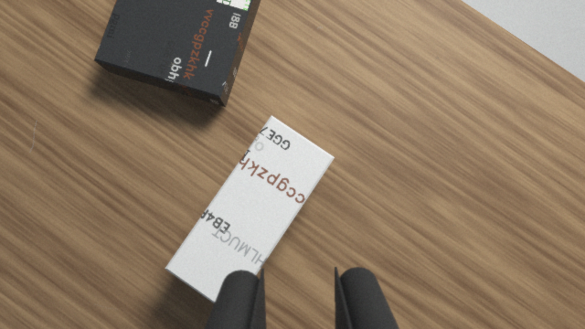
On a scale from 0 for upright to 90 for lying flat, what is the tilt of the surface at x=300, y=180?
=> Approx. 90°
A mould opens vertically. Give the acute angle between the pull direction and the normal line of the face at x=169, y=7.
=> Approx. 0°
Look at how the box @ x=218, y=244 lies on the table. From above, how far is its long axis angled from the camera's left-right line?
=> Approx. 56°
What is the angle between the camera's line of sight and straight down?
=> Approx. 6°
